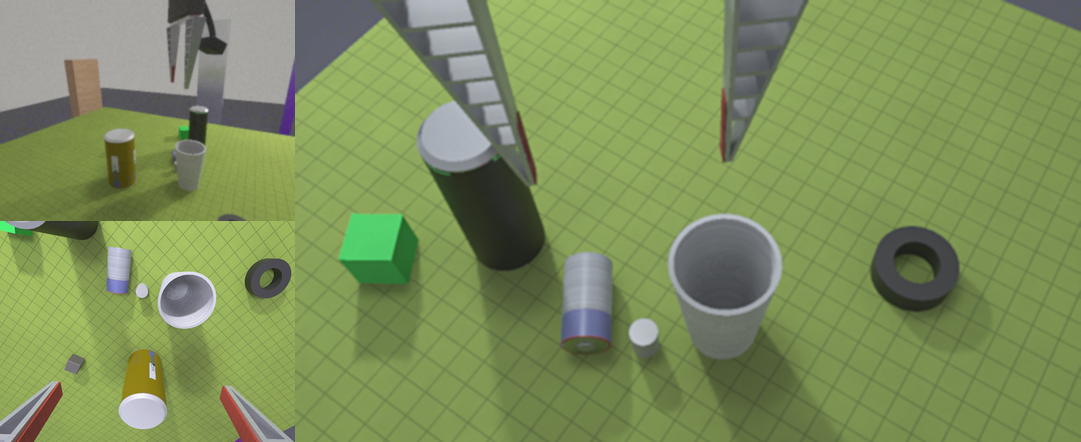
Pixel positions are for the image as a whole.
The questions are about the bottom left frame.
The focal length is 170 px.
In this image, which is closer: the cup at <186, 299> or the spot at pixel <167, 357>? The cup at <186, 299>
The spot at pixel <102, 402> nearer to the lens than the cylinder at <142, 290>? Nope
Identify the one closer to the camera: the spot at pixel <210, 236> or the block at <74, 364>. The spot at pixel <210, 236>
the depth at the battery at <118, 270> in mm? Around 241 mm
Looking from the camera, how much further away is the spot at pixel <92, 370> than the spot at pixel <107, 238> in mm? Around 98 mm
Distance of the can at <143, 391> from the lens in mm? Around 226 mm
